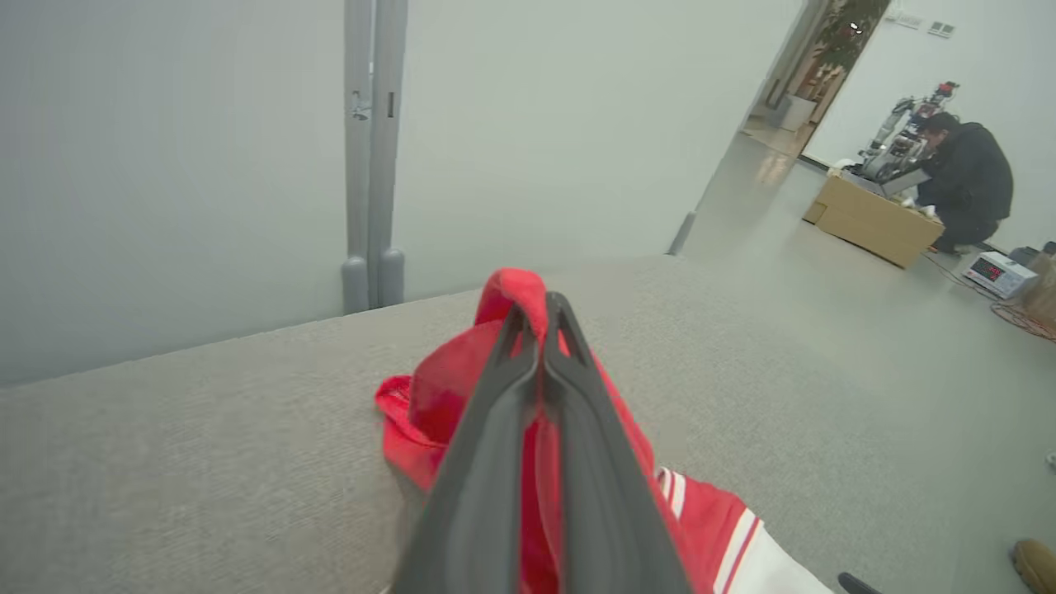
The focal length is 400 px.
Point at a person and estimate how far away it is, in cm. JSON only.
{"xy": [964, 178], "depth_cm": 243.9}
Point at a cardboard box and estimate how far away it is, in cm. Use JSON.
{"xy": [874, 219], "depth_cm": 217.0}
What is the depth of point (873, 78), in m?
3.37
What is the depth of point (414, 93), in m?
0.57
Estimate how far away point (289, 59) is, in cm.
45.5
